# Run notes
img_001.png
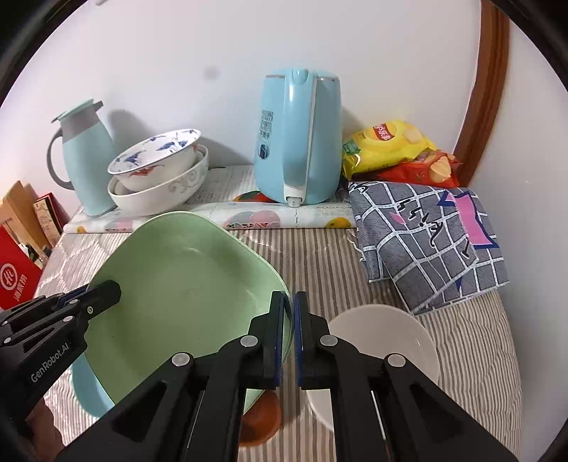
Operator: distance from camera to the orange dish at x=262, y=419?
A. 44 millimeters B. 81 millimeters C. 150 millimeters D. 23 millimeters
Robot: C
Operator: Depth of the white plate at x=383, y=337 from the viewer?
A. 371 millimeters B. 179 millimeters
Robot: B
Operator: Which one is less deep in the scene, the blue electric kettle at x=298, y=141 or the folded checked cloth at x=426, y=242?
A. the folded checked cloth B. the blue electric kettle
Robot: B
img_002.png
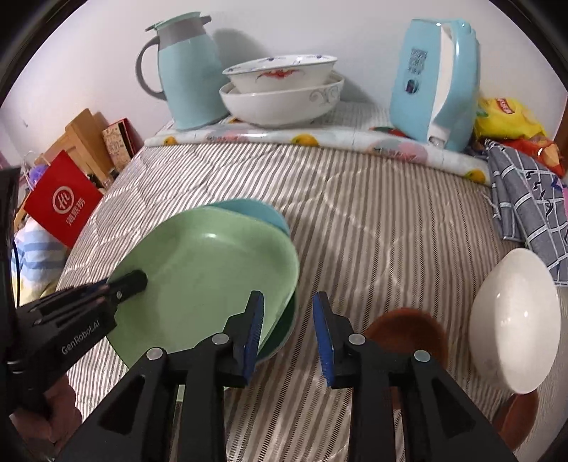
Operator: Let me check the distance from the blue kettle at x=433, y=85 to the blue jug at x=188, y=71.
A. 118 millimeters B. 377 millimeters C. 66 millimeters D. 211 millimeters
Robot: B
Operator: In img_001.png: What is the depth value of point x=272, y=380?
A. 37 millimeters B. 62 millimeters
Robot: B
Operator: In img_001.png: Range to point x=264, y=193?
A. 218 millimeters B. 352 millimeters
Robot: B
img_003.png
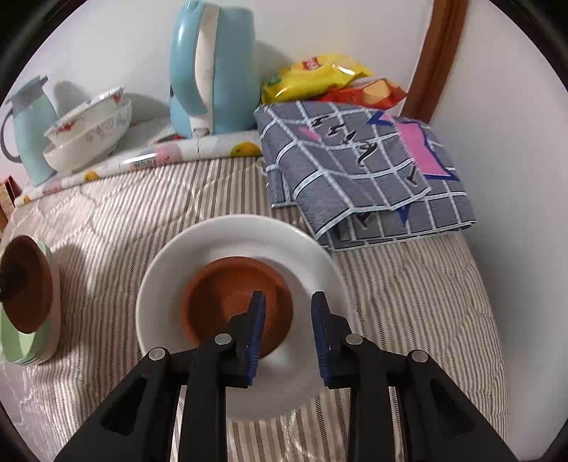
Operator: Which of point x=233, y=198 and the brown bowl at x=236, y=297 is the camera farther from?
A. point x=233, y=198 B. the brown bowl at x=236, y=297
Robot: A
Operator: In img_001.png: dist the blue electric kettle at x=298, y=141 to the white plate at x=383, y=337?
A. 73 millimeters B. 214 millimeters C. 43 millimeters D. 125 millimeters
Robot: B
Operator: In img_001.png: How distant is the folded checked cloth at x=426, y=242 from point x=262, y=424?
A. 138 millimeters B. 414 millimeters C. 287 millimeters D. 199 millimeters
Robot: C
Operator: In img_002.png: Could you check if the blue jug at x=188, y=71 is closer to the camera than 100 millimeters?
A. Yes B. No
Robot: B
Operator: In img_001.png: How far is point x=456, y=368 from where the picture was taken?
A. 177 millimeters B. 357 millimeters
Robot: A
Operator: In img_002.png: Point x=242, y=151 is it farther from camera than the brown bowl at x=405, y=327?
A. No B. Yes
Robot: B
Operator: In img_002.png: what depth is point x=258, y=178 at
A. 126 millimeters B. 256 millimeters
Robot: B
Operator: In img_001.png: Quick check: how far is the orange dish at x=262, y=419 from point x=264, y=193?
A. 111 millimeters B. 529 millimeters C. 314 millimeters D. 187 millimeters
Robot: C
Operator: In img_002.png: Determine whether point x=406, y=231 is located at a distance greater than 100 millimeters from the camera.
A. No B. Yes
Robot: B
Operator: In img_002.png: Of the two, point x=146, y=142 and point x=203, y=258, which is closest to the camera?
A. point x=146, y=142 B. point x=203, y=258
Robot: B
